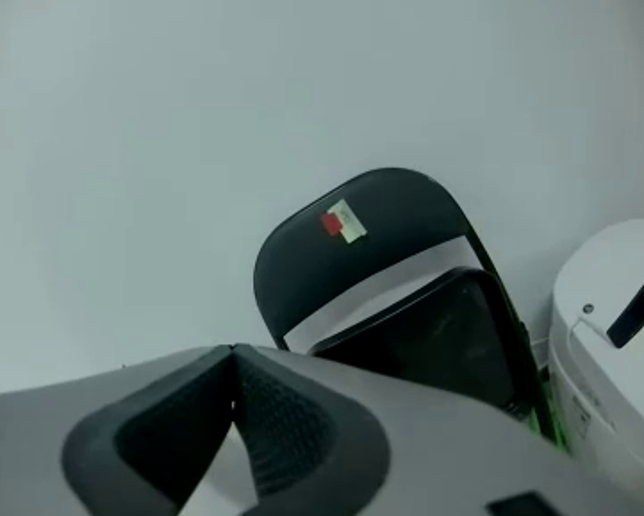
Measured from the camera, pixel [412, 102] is 0.538 metres away.
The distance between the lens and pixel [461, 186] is 0.605 metres.
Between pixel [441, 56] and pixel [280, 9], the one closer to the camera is pixel [280, 9].
